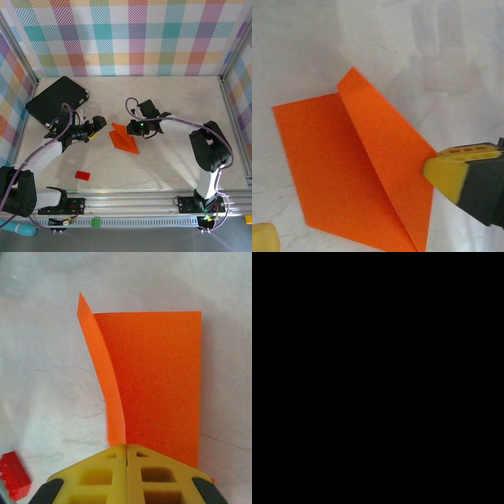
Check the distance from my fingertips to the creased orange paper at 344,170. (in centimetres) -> 13.3 cm.
